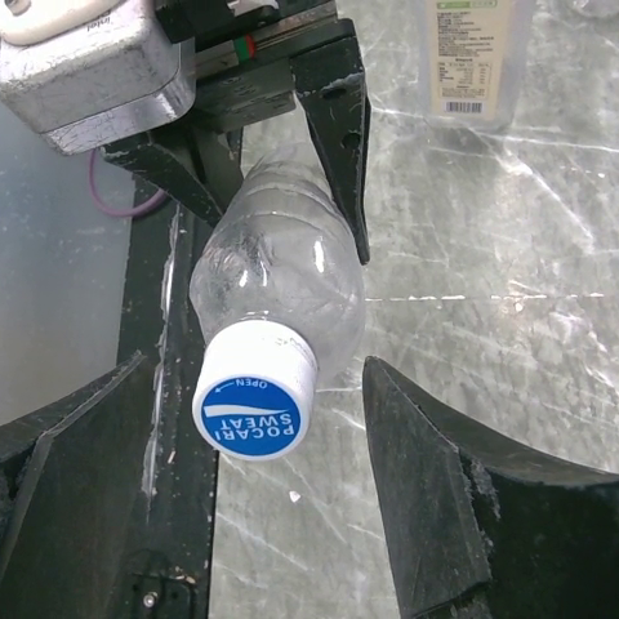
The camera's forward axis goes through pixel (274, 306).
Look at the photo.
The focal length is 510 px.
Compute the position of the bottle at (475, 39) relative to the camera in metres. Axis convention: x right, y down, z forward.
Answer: (0.137, -0.182, 0.341)
